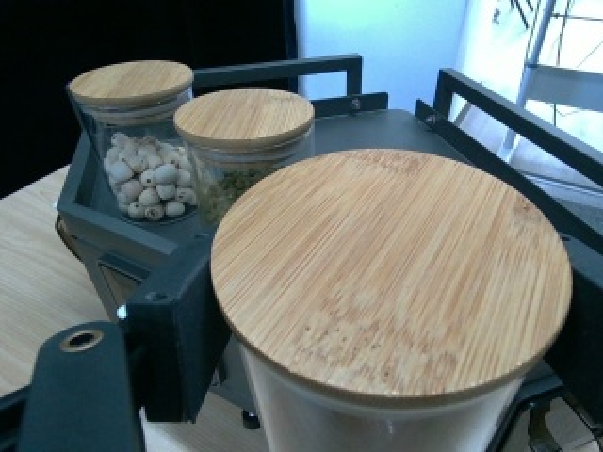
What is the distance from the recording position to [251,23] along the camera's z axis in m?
1.304

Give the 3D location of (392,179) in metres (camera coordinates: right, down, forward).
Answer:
(0.018, -0.009, 0.077)

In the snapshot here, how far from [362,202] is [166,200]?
22.2cm

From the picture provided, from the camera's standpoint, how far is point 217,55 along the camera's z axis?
1.444m

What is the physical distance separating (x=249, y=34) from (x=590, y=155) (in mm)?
1296

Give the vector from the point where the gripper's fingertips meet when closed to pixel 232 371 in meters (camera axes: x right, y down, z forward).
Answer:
(-0.061, 0.085, 0.150)

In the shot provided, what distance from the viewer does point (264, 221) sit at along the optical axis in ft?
0.234

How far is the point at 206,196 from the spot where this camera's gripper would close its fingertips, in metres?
0.117

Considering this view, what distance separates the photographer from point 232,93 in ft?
0.734

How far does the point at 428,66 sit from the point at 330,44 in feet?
1.437

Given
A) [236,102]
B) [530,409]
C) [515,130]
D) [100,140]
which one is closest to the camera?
[530,409]

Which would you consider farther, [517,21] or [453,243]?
[517,21]

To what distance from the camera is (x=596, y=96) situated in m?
1.440

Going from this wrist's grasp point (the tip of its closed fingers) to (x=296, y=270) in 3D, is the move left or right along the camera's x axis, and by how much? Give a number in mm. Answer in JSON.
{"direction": "left", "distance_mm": 20}

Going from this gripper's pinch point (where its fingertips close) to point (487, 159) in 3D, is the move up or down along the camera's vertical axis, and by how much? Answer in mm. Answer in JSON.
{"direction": "up", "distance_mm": 58}

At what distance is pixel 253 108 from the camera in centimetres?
20.4

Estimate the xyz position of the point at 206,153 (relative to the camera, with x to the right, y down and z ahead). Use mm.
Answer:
(-42, -32, 186)

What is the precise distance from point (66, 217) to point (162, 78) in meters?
0.103

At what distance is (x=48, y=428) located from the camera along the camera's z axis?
1.98 inches

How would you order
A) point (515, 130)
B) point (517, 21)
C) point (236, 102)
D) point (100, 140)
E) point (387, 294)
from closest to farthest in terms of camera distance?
point (387, 294), point (236, 102), point (100, 140), point (515, 130), point (517, 21)

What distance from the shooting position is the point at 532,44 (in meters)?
1.447

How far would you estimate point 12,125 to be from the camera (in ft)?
3.796

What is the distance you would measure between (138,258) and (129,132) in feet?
0.234

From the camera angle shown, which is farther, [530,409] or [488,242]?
[530,409]

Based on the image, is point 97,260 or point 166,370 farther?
point 97,260

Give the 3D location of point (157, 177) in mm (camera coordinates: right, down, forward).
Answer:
(-87, -29, 259)
